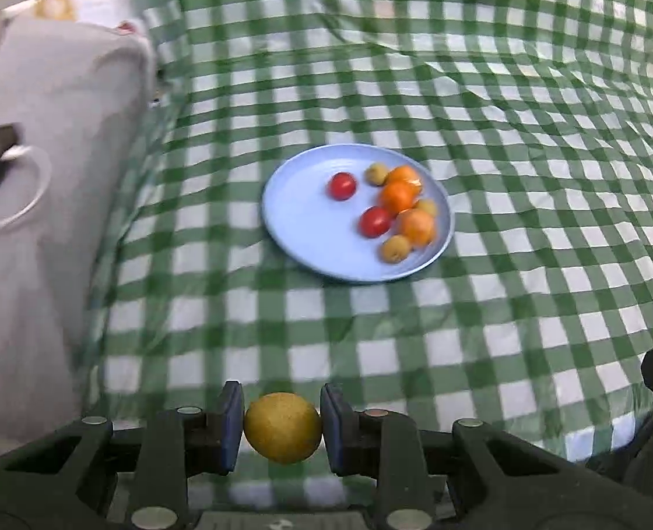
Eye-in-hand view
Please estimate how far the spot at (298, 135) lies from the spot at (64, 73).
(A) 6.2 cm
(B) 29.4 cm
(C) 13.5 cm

(B) 29.4 cm

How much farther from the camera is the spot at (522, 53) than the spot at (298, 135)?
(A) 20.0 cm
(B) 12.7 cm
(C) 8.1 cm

(B) 12.7 cm

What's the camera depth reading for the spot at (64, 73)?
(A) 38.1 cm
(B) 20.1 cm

(A) 38.1 cm

